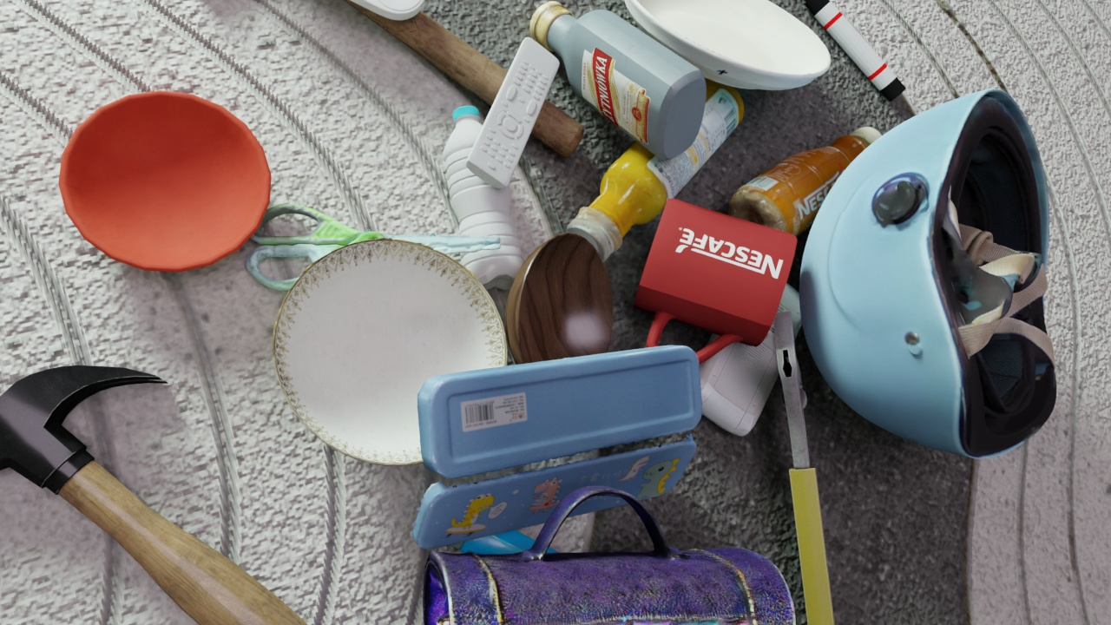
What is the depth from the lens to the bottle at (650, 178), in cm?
62.9
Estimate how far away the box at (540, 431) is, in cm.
51.9
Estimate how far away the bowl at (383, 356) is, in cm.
52.4
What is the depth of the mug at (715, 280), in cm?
58.9
